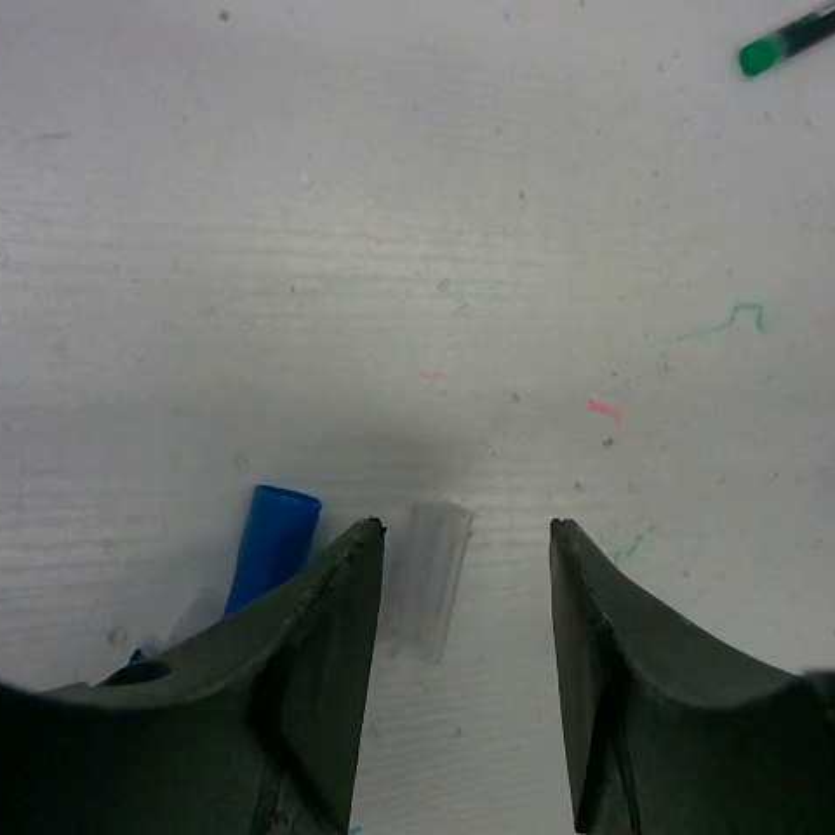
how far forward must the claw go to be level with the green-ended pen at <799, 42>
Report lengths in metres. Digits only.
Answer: 0.146
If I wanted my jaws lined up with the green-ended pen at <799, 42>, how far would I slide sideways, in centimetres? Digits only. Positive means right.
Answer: 9.8
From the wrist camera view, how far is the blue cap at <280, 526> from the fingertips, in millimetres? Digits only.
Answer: 47
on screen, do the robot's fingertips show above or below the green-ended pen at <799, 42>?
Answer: below
